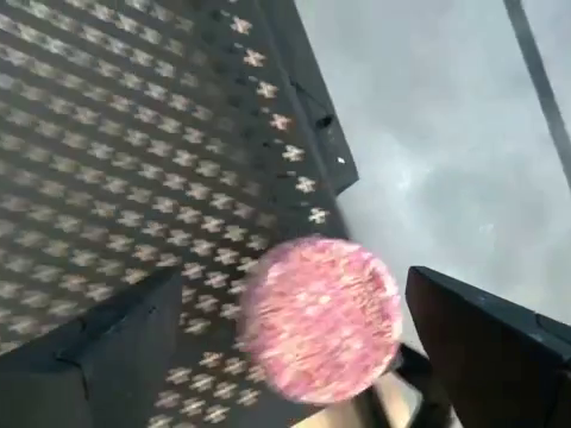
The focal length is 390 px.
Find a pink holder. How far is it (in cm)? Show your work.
Location: (320, 318)
Edge pixels: (313, 403), (327, 238)
Size in pixels = sqrt((327 - 313)**2 + (403 - 238)**2) = 166 px
Actual size ~ 6.2 cm
Depth = focal length * actual size / size in pixels = 390 * 6.2 / 166 = 14.6 cm
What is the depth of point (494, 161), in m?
1.28
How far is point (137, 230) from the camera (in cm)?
17.0
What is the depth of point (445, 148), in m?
1.24
